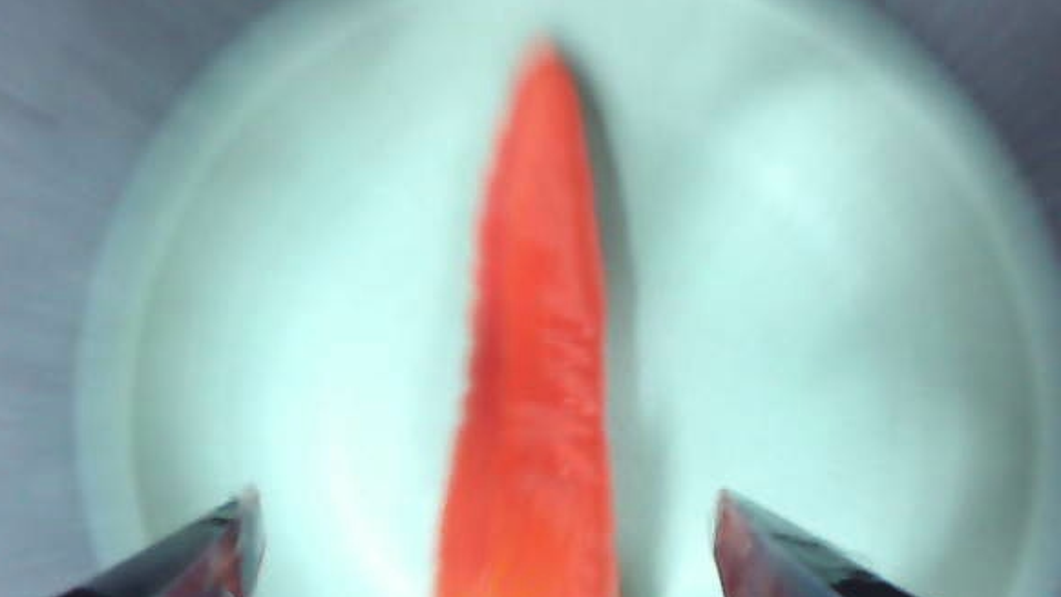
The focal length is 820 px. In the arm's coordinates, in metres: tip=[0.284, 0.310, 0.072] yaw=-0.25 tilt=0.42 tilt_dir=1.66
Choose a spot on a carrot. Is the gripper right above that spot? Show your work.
Carrot: at (526, 572)
Where the gripper would land: (510, 490)
Offset right in the image ≈ 0.003 m
Offset up in the image ≈ -0.016 m
Image right, in the arm's axes = (cos(yaw), sin(yaw)) = (cos(-0.25), sin(-0.25)) = (0.969, -0.247)
Image up, in the arm's axes = (-sin(yaw), cos(yaw)) = (0.247, 0.969)
Move = offset right × image right + offset up × image up = 0.003 × (0.969, -0.247) + (-0.016) × (0.247, 0.969) = (-0.001, -0.016) m
New position = tip + move = (0.284, 0.310) + (-0.001, -0.016) = (0.283, 0.294) m
Distance to move = √((-0.001)² + (-0.016)²) = 0.016 m
Lined up (within 0.02 m)? 0.016 < 0.02, so yes
